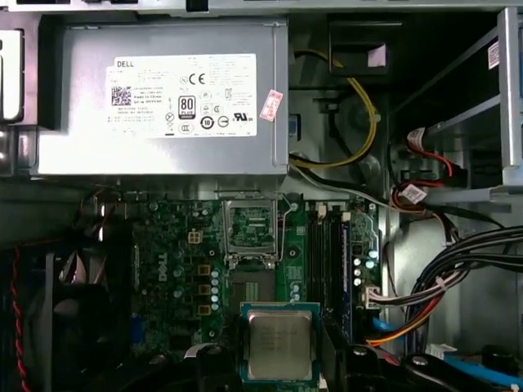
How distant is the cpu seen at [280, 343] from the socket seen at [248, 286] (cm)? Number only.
15

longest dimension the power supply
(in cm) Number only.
12

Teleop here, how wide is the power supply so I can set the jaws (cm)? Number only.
8

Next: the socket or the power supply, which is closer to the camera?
power supply

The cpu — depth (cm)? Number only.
15

